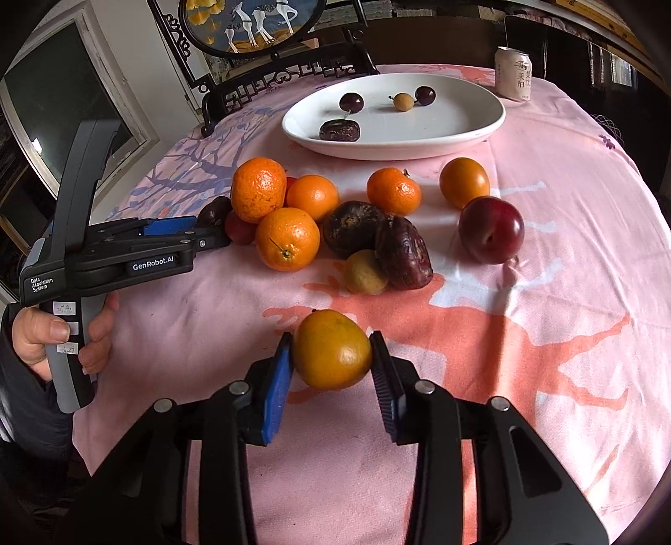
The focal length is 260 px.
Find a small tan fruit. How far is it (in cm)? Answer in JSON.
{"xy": [362, 275], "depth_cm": 13.5}
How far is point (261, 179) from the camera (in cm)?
15.0
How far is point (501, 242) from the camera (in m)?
0.116
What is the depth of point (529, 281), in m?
0.119
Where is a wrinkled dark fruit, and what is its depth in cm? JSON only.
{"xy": [401, 252], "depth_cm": 11.8}
